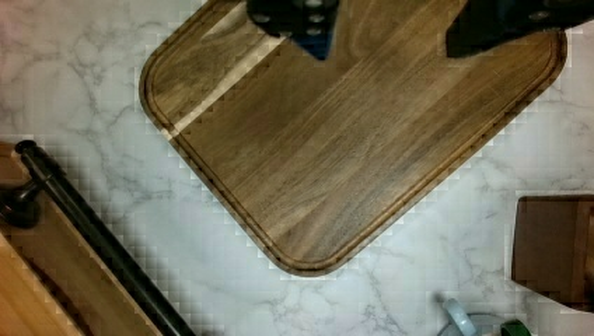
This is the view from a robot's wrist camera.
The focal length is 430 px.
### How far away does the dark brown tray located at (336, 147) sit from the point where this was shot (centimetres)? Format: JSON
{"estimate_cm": 45.2}

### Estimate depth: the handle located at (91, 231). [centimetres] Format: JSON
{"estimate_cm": 39.0}

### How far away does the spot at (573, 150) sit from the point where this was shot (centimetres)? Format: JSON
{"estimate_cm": 44.6}

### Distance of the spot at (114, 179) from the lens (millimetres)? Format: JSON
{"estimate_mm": 484}

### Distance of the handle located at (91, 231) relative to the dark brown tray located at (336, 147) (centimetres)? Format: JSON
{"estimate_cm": 24.6}

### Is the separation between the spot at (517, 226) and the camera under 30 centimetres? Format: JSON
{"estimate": false}

